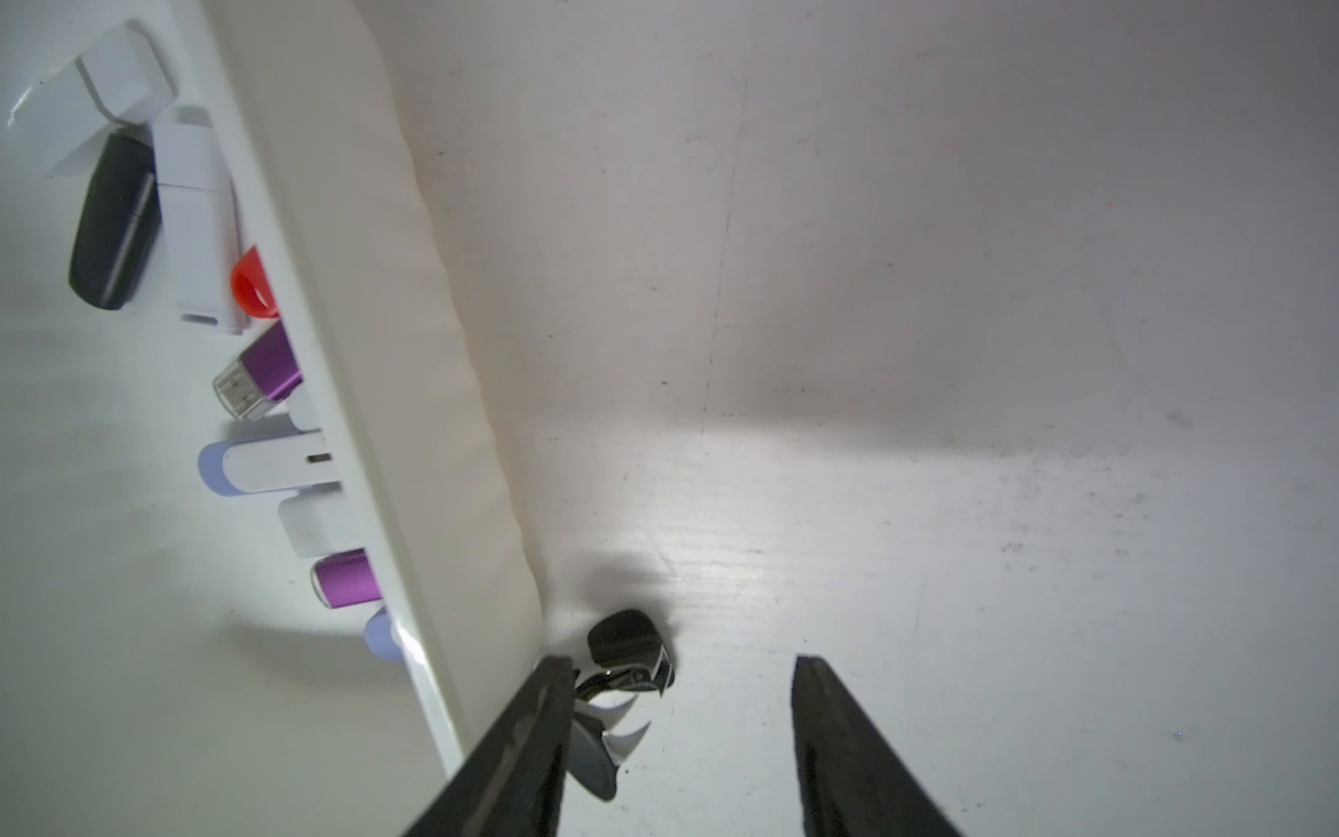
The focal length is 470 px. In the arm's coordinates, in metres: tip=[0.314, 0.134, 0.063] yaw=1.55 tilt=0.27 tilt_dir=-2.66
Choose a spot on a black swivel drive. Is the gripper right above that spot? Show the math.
Black swivel drive: at (629, 646)
Going straight down, the gripper lands at: (693, 545)
Error right in the image ≈ -0.020 m
Error up in the image ≈ -0.033 m
Image right, in the arm's axes = (cos(yaw), sin(yaw)) = (cos(1.55), sin(1.55)) = (0.021, 1.000)
Image up, in the arm's axes = (-sin(yaw), cos(yaw)) = (-1.000, 0.021)
Move = error right * image right + error up * image up = -0.020 * (0.021, 1.000) + (-0.033) * (-1.000, 0.021) = (0.033, -0.021) m
Goal = tip + move = (0.314, 0.134) + (0.033, -0.021) = (0.347, 0.113) m
Length of the move = sqrt(0.033^2 + (-0.021)^2) = 0.039 m
Lined up (within 0.02 m)? 0.039 >= 0.02, so no
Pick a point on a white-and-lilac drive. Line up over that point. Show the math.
White-and-lilac drive: at (266, 465)
Going straight down, the gripper lands at: (693, 545)
Error right in the image ≈ -0.140 m
Error up in the image ≈ 0.020 m
Image right, in the arm's axes = (cos(yaw), sin(yaw)) = (cos(1.55), sin(1.55)) = (0.021, 1.000)
Image up, in the arm's axes = (-sin(yaw), cos(yaw)) = (-1.000, 0.021)
Move = error right * image right + error up * image up = -0.140 * (0.021, 1.000) + 0.020 * (-1.000, 0.021) = (-0.023, -0.140) m
Goal = tip + move = (0.314, 0.134) + (-0.023, -0.140) = (0.291, -0.006) m
Length of the move = sqrt((-0.023)^2 + (-0.140)^2) = 0.142 m
Lined up already (within 0.02 m)? 0.142 >= 0.02, so no
